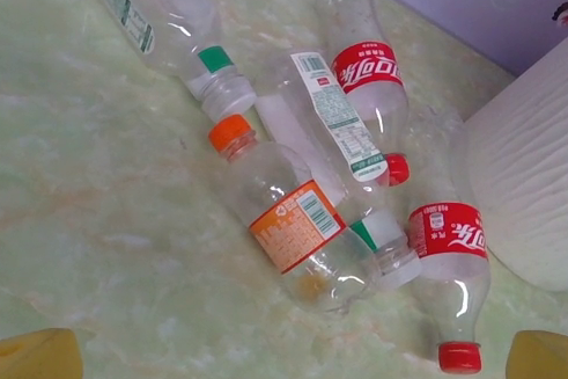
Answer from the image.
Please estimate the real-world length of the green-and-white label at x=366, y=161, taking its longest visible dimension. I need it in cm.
11.4 cm
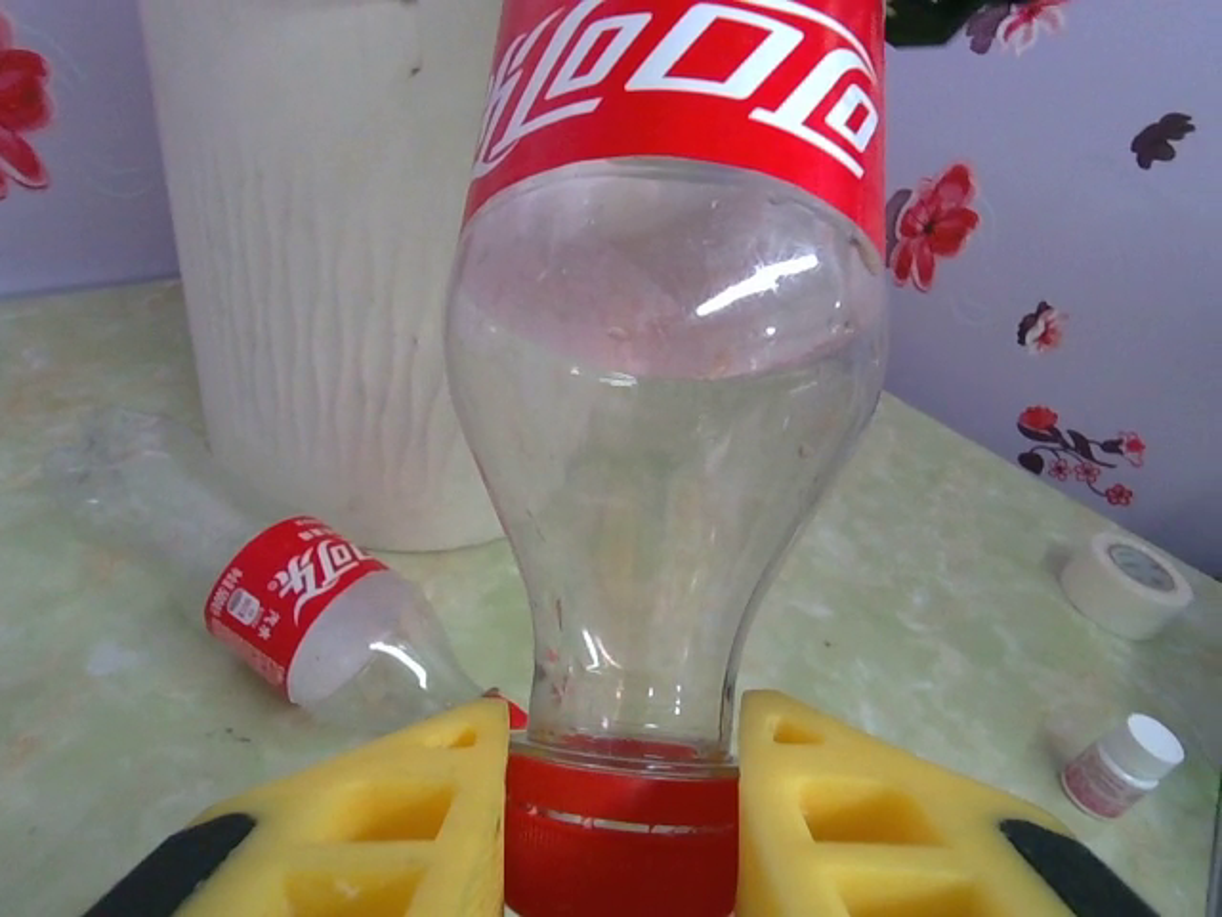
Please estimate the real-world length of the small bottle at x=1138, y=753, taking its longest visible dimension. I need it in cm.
5.6 cm
